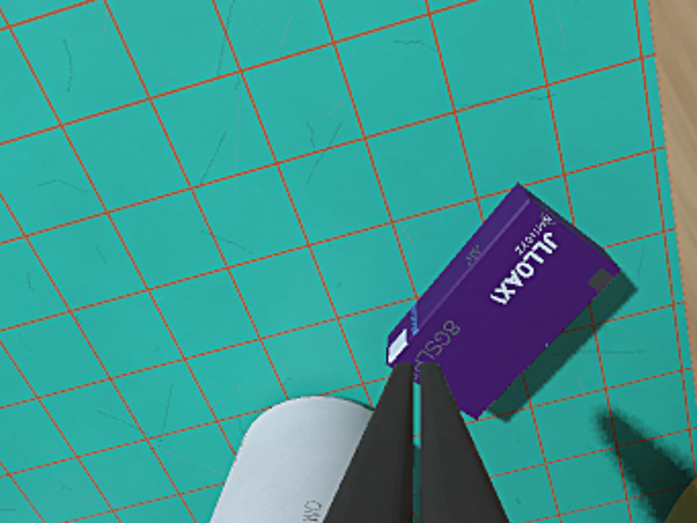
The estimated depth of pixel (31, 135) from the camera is 20 centimetres.
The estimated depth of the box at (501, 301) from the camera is 18 centimetres.
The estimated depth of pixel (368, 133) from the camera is 18 centimetres.
